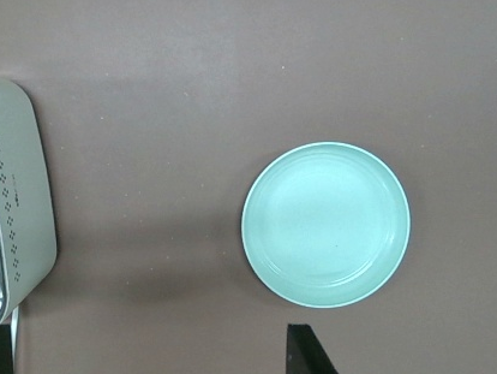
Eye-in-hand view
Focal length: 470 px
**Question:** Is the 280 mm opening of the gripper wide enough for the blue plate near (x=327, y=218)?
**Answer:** Yep

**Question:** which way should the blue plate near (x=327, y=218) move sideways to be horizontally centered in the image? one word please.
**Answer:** Left

